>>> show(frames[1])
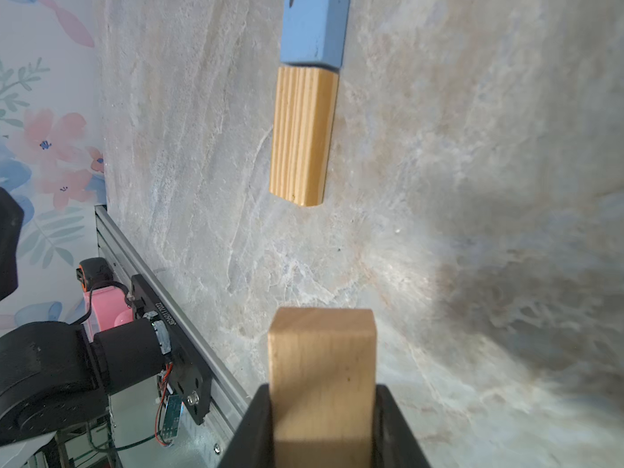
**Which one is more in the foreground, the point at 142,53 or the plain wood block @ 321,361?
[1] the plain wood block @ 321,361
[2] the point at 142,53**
1

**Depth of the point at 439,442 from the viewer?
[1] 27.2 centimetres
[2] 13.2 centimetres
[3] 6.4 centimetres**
2

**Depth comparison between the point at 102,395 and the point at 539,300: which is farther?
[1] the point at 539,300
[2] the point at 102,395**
2

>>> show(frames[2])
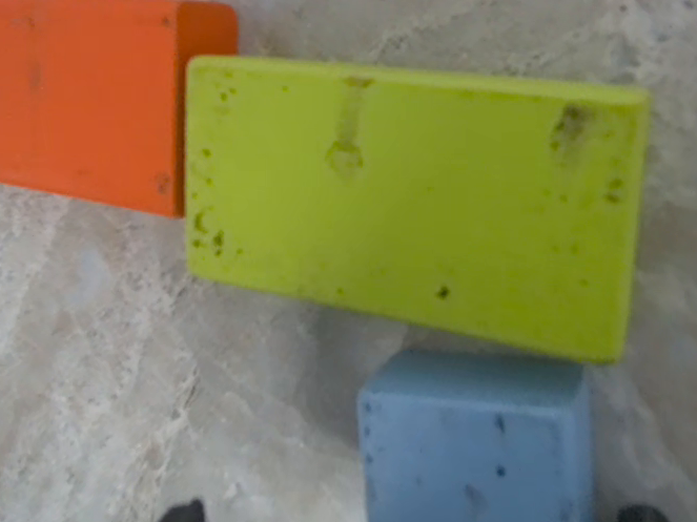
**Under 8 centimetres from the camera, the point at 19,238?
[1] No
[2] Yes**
1

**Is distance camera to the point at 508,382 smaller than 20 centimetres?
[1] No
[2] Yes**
2

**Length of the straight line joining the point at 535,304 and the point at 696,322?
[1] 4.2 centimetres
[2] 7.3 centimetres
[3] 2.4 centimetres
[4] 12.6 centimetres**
3

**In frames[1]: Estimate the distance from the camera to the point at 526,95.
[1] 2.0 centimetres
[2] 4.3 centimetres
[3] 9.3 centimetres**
3

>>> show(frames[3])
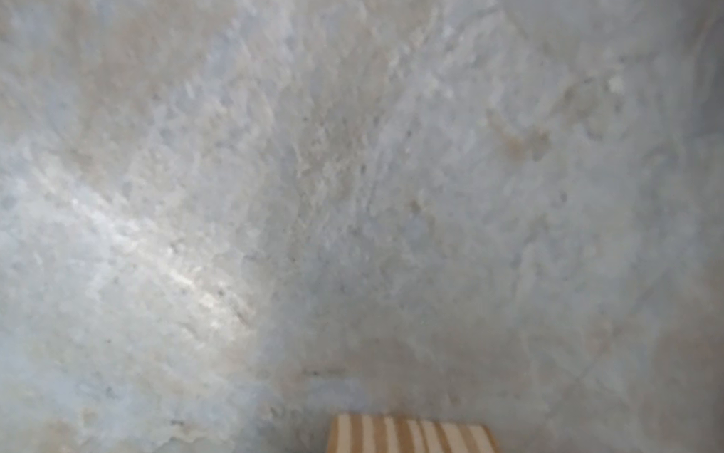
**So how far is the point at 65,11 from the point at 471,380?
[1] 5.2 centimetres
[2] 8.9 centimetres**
2

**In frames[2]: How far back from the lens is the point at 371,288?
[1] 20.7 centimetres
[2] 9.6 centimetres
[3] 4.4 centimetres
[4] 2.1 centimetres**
2

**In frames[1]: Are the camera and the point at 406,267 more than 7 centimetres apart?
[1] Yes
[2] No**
1

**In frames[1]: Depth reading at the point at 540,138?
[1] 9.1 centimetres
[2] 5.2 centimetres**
1

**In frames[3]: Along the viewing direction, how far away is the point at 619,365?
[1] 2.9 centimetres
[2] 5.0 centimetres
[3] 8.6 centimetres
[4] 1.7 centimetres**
3

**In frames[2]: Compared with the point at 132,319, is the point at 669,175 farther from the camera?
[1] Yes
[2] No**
2

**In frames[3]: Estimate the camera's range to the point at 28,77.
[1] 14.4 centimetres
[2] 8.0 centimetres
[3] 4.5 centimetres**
2

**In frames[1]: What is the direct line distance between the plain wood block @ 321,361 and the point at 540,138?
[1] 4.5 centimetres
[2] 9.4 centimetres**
2

